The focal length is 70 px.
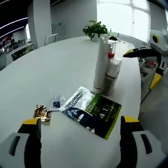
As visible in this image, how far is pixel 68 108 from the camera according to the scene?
20.6 centimetres

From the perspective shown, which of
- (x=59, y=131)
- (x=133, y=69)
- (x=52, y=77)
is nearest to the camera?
(x=59, y=131)

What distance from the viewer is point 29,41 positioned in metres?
2.995

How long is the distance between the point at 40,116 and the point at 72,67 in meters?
0.275

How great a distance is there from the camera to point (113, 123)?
17.1cm

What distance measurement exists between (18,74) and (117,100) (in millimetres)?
578

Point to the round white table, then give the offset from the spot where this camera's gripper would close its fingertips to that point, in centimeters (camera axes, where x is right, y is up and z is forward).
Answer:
(35, 77), offset (-23.6, 8.5, 19.5)

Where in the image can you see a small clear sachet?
(56, 103)

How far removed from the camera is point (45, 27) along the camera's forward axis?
1.841 metres

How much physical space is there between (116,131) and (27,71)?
529mm

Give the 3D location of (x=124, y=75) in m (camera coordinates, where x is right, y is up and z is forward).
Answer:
(0.203, 0.041, 0.333)

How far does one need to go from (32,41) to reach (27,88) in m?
2.897

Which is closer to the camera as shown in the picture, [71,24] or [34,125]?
[34,125]

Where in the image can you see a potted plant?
[95, 30]

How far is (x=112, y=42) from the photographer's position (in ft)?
0.580

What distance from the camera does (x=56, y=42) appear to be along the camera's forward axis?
0.973 m

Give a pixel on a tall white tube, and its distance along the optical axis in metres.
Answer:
(100, 63), 0.165 metres

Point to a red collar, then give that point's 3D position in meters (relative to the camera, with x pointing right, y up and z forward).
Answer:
(111, 55), at (0.081, 0.083, 0.193)

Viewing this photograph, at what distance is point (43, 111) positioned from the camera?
0.193 meters

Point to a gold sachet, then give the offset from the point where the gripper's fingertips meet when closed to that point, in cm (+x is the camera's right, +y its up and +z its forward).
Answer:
(41, 112), offset (-11.7, -4.0, 6.4)

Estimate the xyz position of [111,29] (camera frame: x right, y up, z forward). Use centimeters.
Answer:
(92.7, 173.9, 176.5)

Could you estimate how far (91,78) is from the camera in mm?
309
